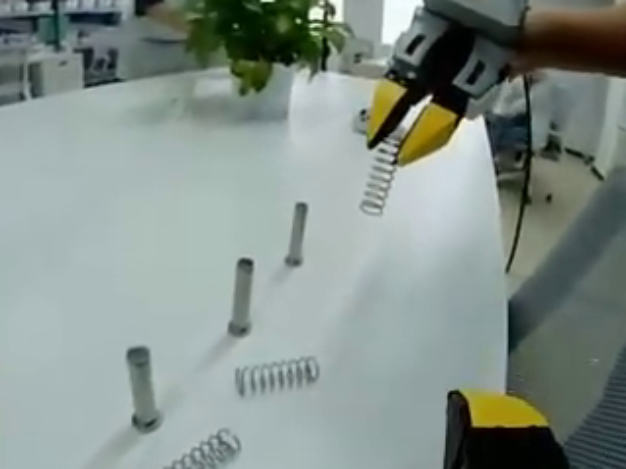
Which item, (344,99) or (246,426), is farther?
(344,99)

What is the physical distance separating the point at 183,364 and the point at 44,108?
3.012 feet

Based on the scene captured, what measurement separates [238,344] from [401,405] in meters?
0.118

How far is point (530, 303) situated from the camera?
14.20 inches

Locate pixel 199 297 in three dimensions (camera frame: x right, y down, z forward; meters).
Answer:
(-0.088, 0.050, 0.315)

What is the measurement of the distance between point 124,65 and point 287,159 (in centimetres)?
122.6

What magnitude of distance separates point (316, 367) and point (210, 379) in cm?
6.9

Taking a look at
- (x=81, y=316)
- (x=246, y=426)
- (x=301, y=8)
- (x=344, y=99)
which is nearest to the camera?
(x=246, y=426)

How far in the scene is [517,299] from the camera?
38.0cm

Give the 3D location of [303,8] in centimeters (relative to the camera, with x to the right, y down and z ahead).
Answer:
(-0.2, -47.7, 79.8)

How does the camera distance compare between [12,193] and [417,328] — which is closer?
[417,328]

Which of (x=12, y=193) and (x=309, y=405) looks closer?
(x=309, y=405)

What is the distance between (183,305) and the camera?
303 mm

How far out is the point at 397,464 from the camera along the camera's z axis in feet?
0.676

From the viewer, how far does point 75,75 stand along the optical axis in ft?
8.653

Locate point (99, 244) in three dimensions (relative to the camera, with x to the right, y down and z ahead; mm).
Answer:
(-201, 12, 357)

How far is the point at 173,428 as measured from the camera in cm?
20.4

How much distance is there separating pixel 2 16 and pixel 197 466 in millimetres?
5407

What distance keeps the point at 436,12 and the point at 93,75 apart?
466.3cm

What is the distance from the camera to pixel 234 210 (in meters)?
0.457

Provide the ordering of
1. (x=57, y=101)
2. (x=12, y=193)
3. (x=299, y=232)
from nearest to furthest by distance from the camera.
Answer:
(x=299, y=232)
(x=12, y=193)
(x=57, y=101)

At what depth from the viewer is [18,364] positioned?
211mm

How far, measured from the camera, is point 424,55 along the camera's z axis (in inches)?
10.36
